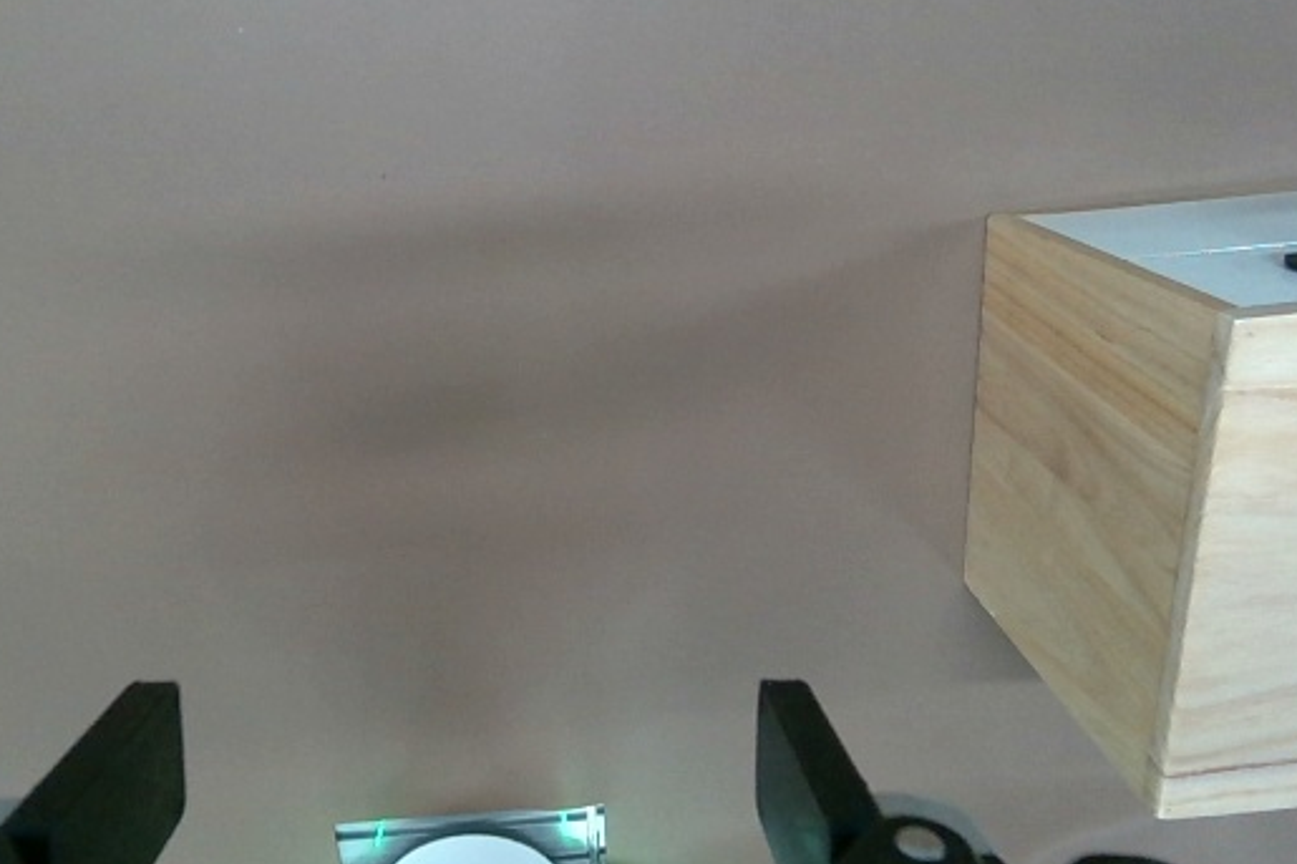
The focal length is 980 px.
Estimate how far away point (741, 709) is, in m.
0.688
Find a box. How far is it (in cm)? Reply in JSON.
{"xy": [1149, 484], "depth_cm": 45.4}
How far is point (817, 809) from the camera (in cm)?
11.5
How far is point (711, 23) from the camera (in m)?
0.536
